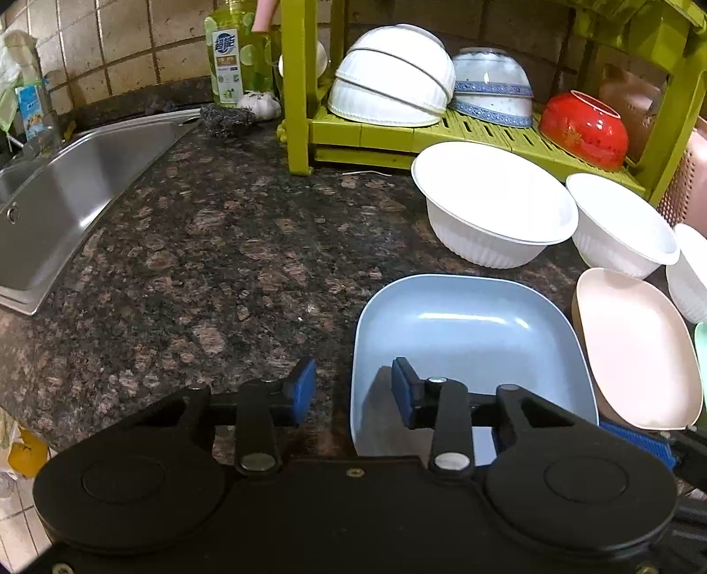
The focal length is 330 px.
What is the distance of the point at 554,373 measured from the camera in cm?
16.8

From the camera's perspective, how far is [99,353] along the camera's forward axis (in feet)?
0.59

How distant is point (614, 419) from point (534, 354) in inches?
2.78

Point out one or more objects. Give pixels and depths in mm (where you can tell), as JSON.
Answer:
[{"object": "sink", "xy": [66, 198]}, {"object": "desk", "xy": [199, 264], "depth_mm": 239}, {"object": "blue plate", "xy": [468, 345], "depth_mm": 187}]

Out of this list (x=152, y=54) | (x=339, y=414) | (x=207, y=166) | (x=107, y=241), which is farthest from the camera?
(x=152, y=54)

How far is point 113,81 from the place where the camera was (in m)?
0.48

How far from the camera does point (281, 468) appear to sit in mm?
58

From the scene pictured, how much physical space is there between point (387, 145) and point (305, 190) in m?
0.09

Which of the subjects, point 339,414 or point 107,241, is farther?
point 107,241

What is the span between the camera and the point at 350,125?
28.6 centimetres

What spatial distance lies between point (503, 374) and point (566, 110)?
31.5 cm

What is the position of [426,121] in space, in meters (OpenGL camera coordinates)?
(0.068, 0.162, -0.290)

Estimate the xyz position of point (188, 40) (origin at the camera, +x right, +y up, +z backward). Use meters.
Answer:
(-0.323, 0.472, -0.436)

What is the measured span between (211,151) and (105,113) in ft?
1.60

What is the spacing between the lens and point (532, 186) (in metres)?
0.25

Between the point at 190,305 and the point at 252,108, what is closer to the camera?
the point at 190,305

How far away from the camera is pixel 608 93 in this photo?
0.34m

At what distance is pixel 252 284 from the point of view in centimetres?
22.8
